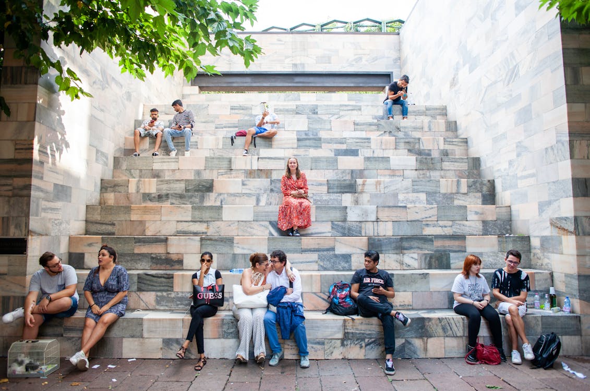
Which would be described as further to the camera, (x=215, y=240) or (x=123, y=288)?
(x=215, y=240)

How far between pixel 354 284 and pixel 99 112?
625 cm

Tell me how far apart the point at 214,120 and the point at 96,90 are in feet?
12.0

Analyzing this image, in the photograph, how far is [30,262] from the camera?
5863mm

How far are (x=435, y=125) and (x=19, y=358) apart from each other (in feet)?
32.0

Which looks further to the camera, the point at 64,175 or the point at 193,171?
the point at 193,171

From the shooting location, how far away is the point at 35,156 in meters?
6.06

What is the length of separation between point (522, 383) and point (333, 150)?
6134mm

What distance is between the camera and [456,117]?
10.5 meters

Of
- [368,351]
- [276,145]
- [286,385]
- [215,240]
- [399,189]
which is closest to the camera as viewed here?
[286,385]

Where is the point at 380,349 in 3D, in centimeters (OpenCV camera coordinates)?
(117, 211, 540)

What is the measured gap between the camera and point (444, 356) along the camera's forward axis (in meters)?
5.45

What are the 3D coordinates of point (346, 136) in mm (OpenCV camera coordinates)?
(1332, -1543, 10258)

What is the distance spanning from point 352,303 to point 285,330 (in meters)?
1.08

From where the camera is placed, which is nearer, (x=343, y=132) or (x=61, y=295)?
(x=61, y=295)

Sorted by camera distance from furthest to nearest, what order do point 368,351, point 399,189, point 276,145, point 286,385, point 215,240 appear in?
1. point 276,145
2. point 399,189
3. point 215,240
4. point 368,351
5. point 286,385

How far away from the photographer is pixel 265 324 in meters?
5.24

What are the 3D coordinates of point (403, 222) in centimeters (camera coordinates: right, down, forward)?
(203, 50, 737)

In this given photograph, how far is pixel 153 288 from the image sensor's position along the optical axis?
6105mm

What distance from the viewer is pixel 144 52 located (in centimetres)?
547

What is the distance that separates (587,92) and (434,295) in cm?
401

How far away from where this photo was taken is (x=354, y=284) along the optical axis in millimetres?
5695

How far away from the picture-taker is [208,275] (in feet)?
18.5
